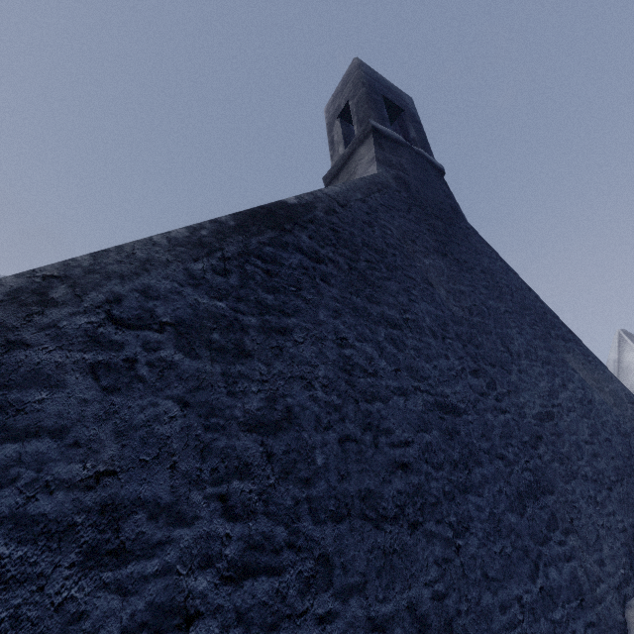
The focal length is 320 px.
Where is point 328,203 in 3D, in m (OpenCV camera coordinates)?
(0.12, -1.18, 3.30)

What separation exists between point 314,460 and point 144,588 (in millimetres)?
991

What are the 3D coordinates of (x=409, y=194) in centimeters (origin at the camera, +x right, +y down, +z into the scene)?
(135, -178, 461)

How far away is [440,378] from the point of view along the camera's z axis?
3.12m

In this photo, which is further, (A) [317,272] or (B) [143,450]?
(A) [317,272]

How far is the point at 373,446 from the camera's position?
7.49 feet

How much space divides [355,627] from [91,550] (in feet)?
4.56

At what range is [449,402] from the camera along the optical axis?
9.96 feet

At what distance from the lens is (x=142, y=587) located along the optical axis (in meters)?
1.29

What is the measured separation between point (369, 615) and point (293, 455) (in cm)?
94

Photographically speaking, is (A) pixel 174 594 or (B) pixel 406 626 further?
(B) pixel 406 626

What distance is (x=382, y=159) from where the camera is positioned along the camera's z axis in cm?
480

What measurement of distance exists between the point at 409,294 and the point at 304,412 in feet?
6.45

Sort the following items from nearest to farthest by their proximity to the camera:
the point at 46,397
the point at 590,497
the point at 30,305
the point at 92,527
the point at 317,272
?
the point at 92,527, the point at 46,397, the point at 30,305, the point at 317,272, the point at 590,497

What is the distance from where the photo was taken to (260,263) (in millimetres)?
2402

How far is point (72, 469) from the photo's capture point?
51.9 inches

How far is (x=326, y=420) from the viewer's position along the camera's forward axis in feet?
7.03

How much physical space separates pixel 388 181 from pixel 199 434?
4.08 meters

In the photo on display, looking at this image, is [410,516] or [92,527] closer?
[92,527]

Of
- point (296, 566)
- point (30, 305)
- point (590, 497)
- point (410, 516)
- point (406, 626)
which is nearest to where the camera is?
point (30, 305)

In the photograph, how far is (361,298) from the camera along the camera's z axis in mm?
2932

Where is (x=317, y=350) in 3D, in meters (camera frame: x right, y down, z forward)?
(0.00, 0.25, 2.36)

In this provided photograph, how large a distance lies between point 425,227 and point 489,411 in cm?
252
